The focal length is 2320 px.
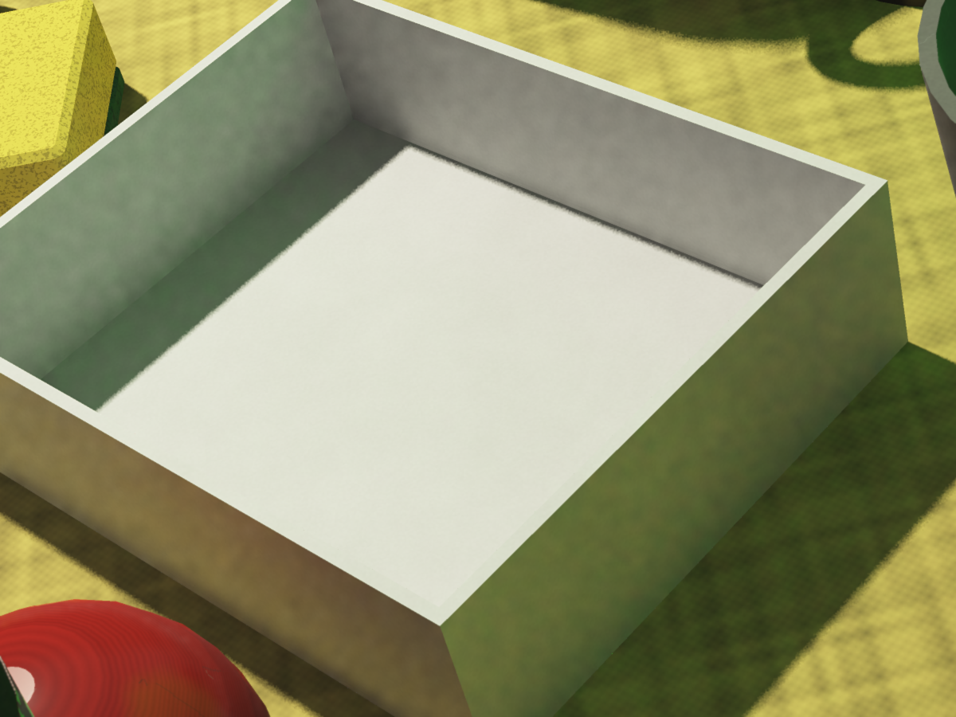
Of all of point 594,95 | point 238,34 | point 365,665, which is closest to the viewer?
point 365,665

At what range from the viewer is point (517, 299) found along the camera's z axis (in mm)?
526

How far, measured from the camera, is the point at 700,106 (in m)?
0.568

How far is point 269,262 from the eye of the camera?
0.555 meters

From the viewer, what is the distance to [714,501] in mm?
457

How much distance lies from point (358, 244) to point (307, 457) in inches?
2.75

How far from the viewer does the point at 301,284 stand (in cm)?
54.7

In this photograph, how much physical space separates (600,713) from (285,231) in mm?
172

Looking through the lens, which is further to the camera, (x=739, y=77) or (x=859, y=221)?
(x=739, y=77)

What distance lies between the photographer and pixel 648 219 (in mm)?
526

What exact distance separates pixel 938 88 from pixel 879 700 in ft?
0.394

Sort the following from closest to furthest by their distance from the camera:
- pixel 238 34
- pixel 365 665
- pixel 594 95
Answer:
pixel 365 665, pixel 594 95, pixel 238 34

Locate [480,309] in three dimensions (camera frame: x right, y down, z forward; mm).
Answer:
(1, -11, 526)

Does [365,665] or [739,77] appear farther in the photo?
[739,77]

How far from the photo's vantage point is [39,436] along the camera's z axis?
0.490 meters

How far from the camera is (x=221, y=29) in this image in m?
0.640

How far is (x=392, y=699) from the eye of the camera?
1.457ft

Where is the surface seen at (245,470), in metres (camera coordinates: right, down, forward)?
(-0.050, 0.024, 0.505)

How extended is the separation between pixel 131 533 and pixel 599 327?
11.2 cm

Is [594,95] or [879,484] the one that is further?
[594,95]

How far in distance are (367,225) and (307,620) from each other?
13.7 centimetres

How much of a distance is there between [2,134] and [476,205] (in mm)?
120

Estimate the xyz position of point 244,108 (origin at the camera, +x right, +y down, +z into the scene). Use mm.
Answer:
(-56, -60, 561)
